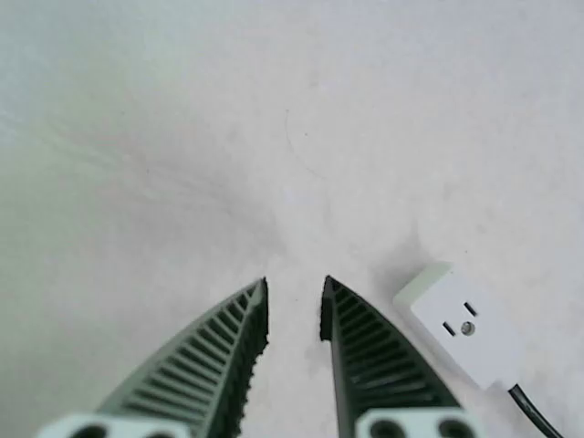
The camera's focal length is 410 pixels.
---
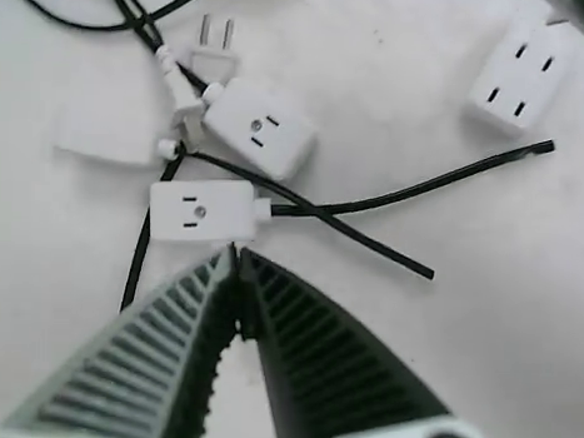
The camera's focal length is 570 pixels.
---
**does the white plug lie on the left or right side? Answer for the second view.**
left

